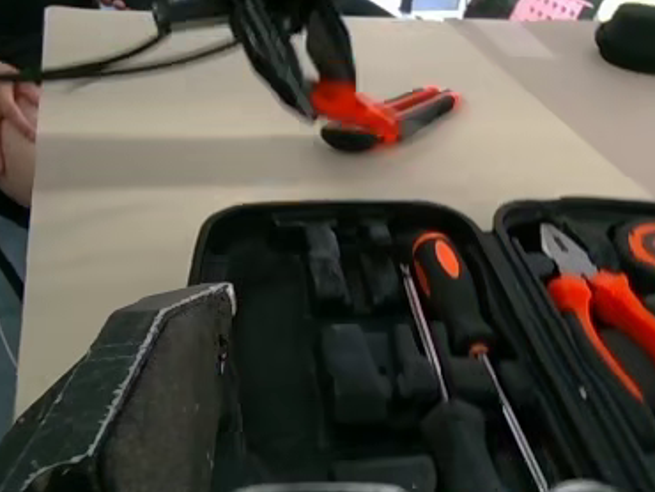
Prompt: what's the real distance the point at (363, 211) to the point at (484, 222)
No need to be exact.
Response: 9 cm.

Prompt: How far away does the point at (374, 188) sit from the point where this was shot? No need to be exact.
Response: 44 cm.

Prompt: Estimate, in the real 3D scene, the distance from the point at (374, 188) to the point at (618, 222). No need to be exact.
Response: 15 cm.

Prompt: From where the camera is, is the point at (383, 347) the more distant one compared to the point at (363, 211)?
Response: No.

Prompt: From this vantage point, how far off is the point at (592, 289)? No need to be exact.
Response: 33 cm.

